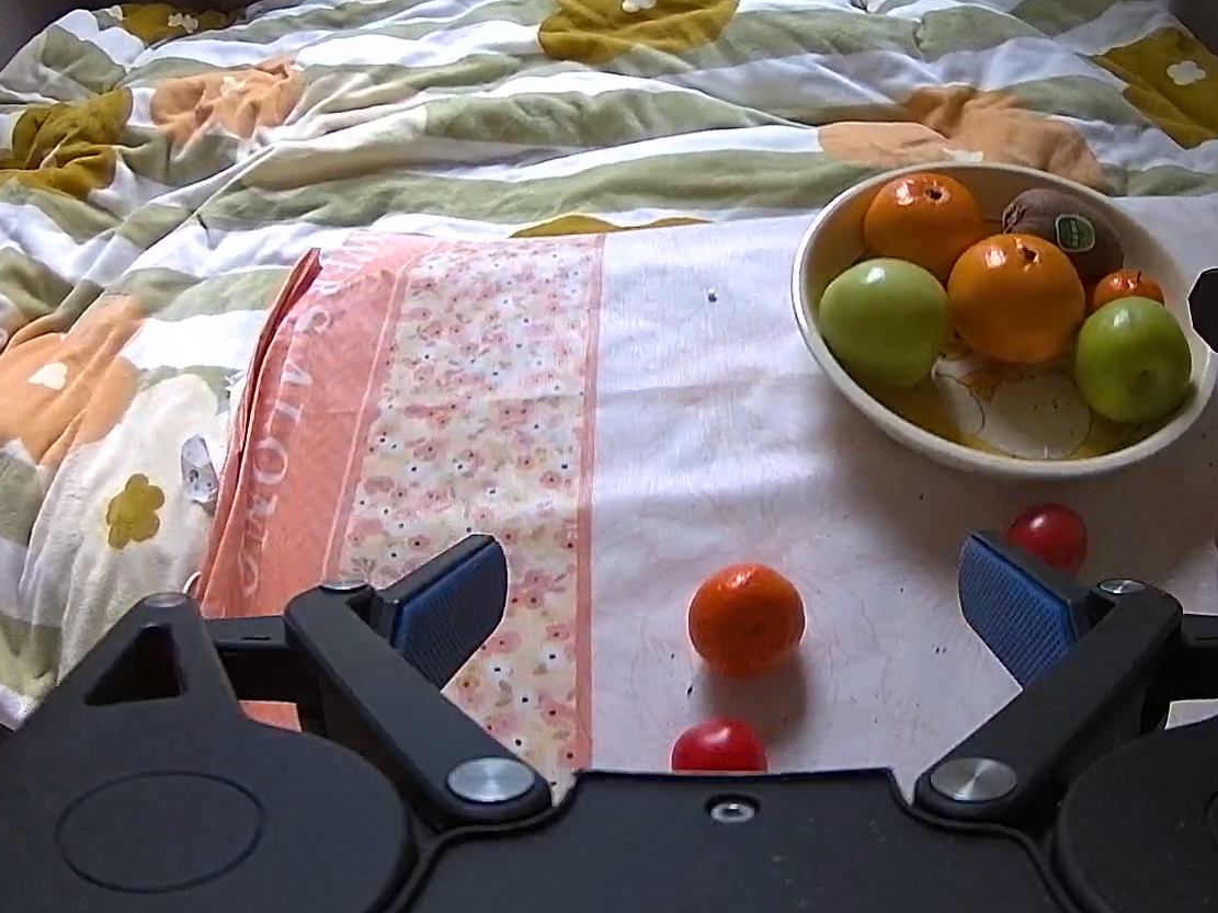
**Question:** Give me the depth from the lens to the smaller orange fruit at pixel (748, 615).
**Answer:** Roughly 0.257 m

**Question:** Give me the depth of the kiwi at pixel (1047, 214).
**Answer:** Roughly 0.362 m

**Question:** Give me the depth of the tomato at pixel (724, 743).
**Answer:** Roughly 0.233 m

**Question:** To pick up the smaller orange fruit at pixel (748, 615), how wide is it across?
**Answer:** Roughly 0.039 m

